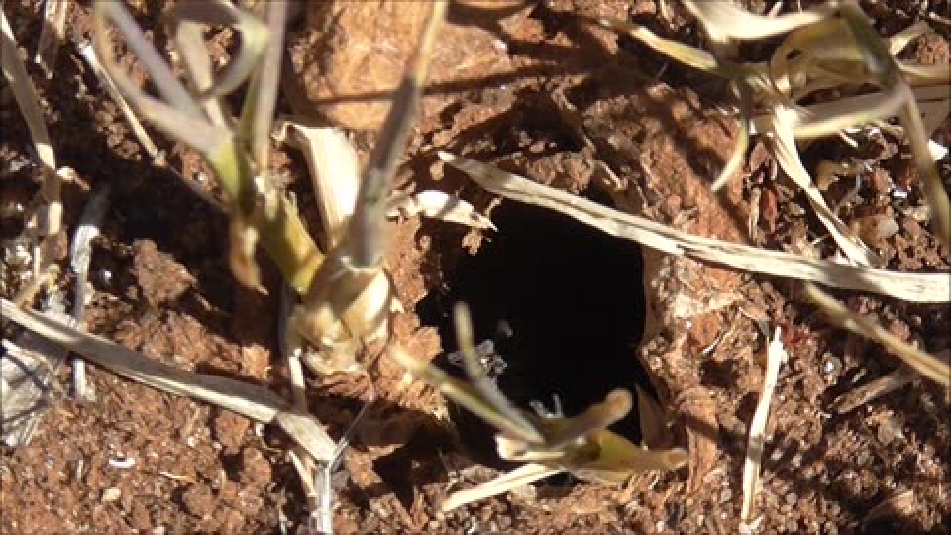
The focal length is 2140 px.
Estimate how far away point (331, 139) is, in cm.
19.4
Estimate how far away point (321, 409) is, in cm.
20.0
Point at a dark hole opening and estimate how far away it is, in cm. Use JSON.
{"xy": [549, 312], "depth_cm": 23.8}
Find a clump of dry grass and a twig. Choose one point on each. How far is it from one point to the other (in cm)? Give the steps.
Clump of dry grass: at (537, 434), depth ≈ 18.2 cm
Twig: at (82, 272), depth ≈ 20.0 cm
Gap across the image ≈ 4.4 cm
Depth gap = 20.0 - 18.2 = 1.8 cm
Total distance = √(gap across the image² + depth gap²) = √(4.4² + 1.8²) = 4.8 cm
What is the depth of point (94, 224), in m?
0.200
